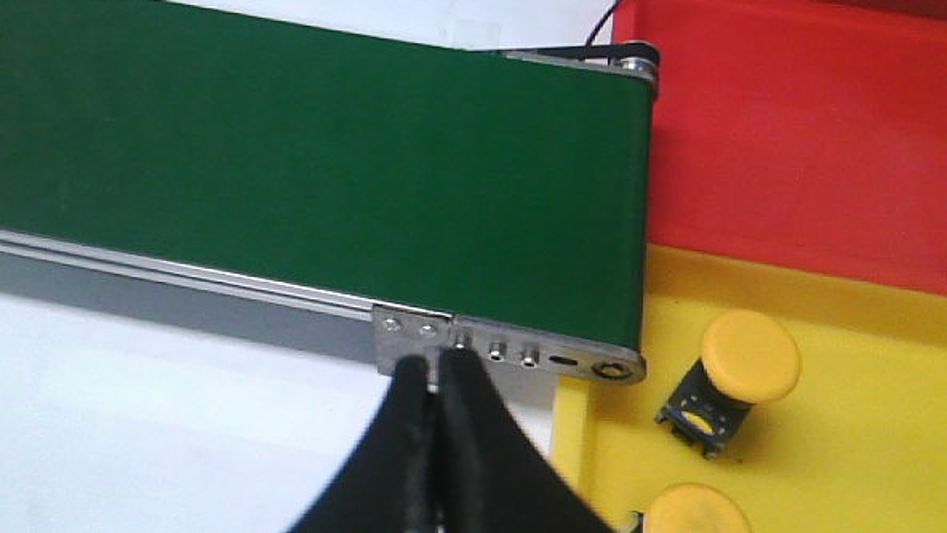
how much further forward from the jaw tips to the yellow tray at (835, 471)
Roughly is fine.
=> approx. 8in
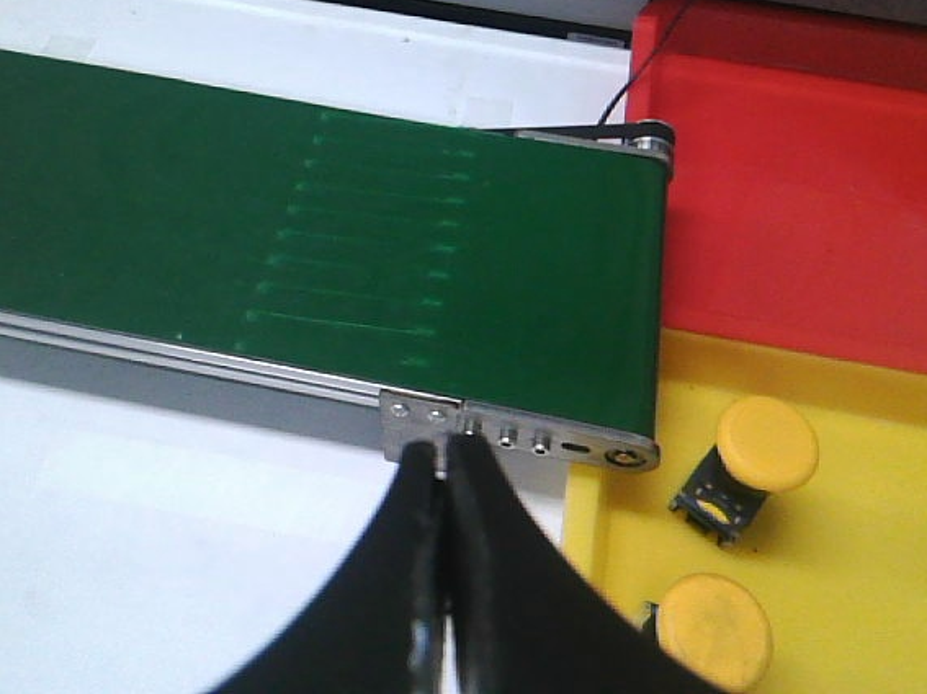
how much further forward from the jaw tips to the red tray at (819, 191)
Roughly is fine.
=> approx. 15in
